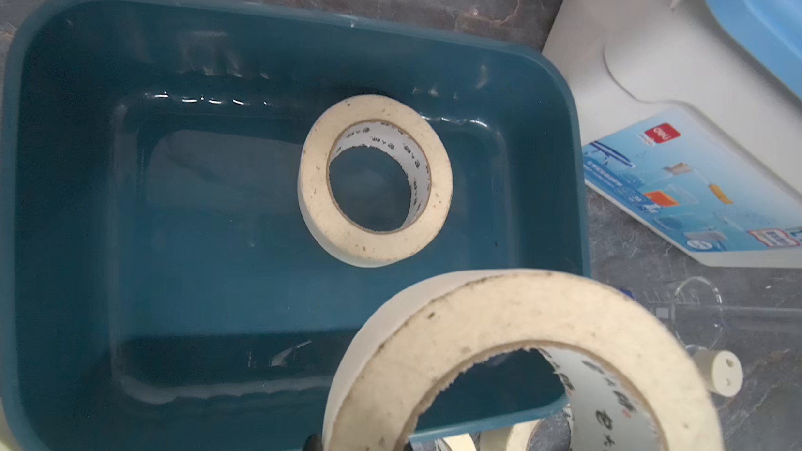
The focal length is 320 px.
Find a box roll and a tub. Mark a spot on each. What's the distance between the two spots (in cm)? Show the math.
Box roll: pixel (312, 189), depth: about 22.3 cm
Tub: pixel (640, 73), depth: about 20.8 cm
Difference in the image plane: about 22.3 cm
Depth difference = 22.3 - 20.8 = 1.5 cm
Straight-line distance = sqrt(difference in the image plane^2 + depth difference^2) = sqrt(22.3^2 + 1.5^2) = 22.4 cm
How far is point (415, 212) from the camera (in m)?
0.257
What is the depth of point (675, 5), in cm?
17.0
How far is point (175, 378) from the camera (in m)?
0.231
